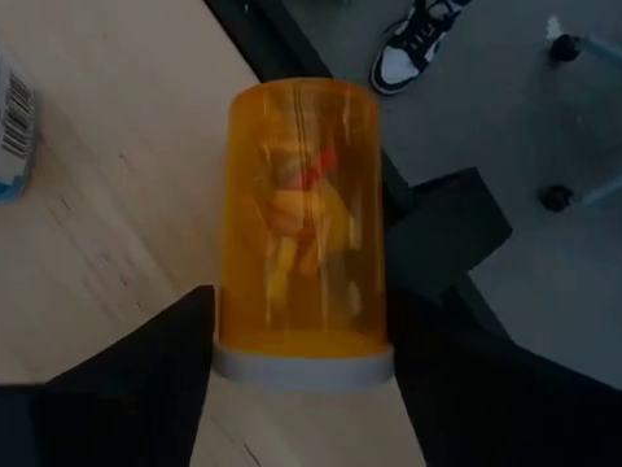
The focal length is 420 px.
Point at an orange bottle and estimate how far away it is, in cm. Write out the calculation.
Position in the image: (302, 328)
Endpoints: (303, 78), (303, 389)
Apparent span = 389 - 78 = 311 px
Physical span ≈ 6.6 cm
Depth = focal length × physical span / apparent span = 420 × 6.6 / 311 = 8.9 cm
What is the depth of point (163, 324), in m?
0.08
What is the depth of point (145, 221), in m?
0.13
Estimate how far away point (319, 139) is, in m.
0.09
